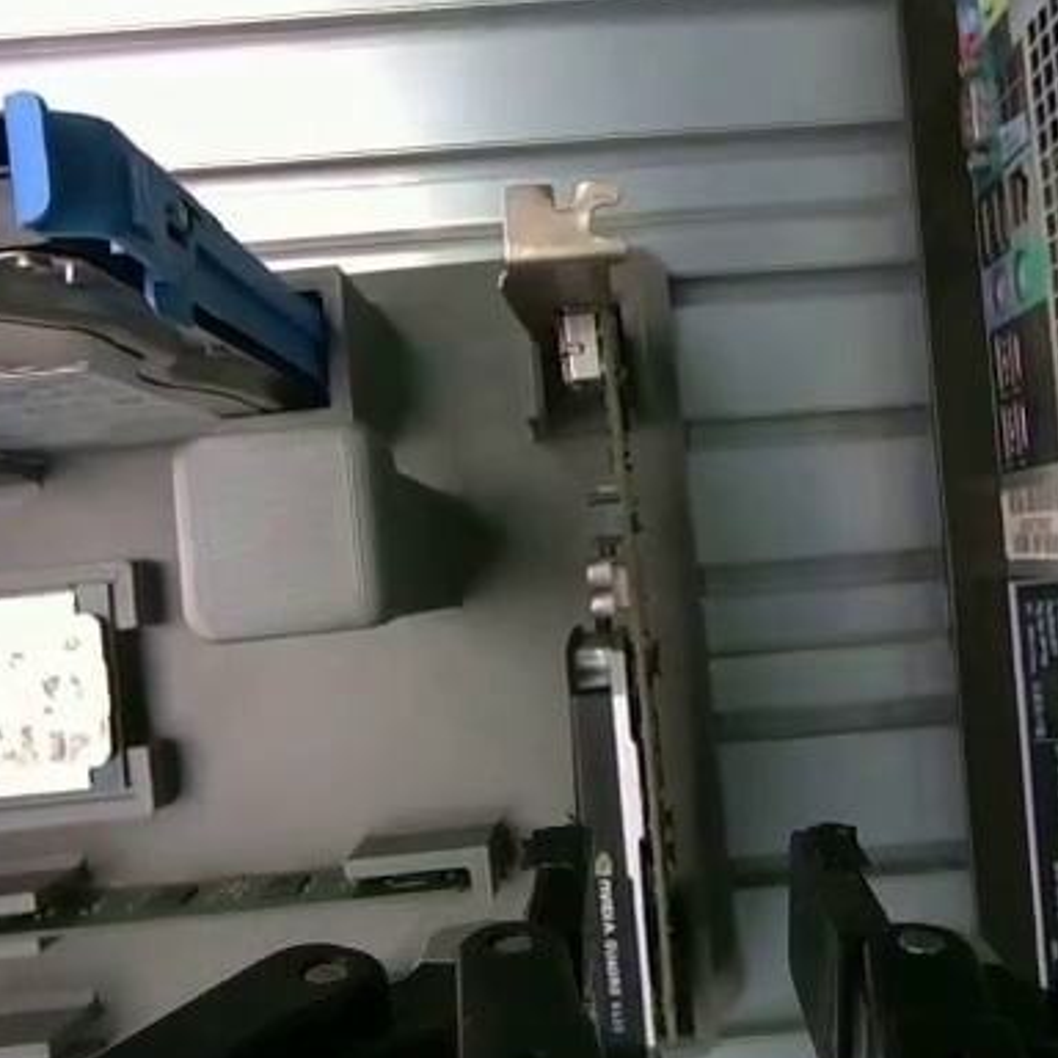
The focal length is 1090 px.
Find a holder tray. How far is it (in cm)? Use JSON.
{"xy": [309, 764], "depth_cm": 28.7}
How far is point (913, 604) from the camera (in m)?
0.294
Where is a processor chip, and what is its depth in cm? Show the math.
Position in the image: (26, 698)
Opposite edges: (16, 595), (39, 800)
Span in pixels = √((39 − 16)² + (800 − 595)²) = 206 px
Real span ≈ 5.2 cm
Distance from the camera = focal length × real span ÷ span in pixels = 1090 × 5.2 ÷ 206 = 27.5 cm
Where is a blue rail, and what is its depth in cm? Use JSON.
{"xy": [95, 180], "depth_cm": 13.7}
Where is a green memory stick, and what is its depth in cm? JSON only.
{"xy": [199, 899], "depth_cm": 27.1}
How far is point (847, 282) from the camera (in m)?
0.296
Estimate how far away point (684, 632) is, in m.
0.291
